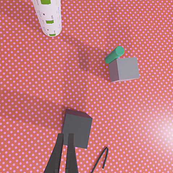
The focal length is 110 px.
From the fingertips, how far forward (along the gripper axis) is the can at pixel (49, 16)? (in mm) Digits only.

139

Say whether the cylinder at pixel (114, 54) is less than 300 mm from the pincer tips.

yes

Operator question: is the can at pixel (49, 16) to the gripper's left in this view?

yes

